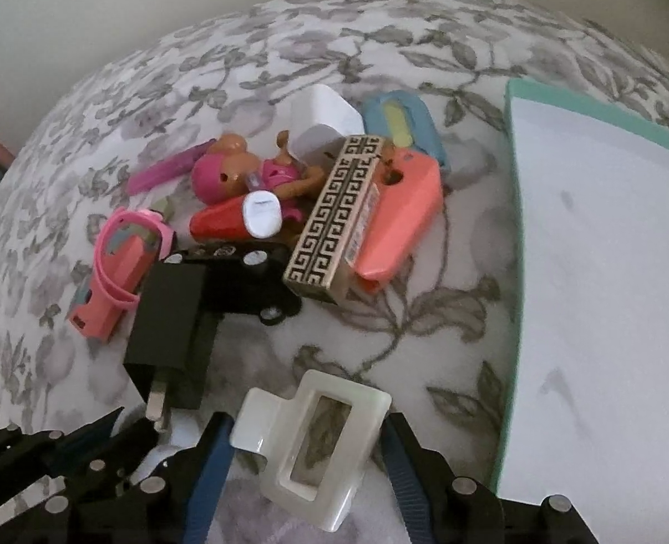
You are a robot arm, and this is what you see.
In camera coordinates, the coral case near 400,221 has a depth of 14.2 cm.
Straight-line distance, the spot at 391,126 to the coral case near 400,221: 6.9 cm.
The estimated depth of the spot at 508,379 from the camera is 12.2 cm.
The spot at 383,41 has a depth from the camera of 24.9 cm.
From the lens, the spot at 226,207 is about 15.0 cm away.
